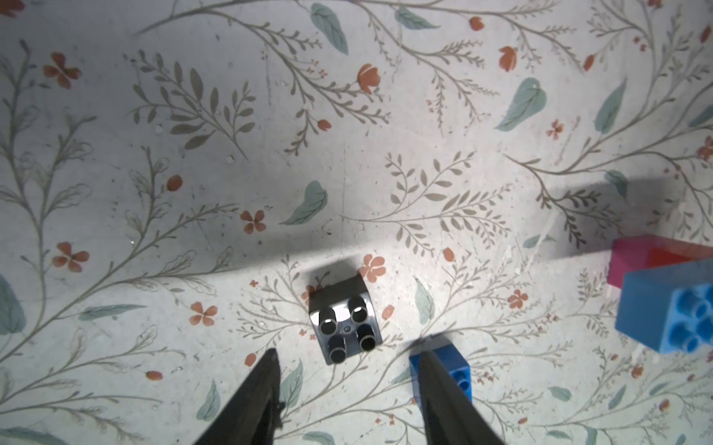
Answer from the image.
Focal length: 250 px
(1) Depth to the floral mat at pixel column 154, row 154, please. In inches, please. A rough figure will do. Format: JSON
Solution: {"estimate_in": 4}
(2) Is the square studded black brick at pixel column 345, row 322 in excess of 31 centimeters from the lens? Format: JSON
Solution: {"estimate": false}
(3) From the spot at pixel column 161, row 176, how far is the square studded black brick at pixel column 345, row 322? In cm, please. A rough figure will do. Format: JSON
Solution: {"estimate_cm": 11}
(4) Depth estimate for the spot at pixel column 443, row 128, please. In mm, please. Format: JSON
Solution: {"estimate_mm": 135}
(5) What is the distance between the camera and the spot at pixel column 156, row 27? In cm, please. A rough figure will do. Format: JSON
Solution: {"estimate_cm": 10}
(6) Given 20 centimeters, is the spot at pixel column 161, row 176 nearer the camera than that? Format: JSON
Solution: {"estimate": true}
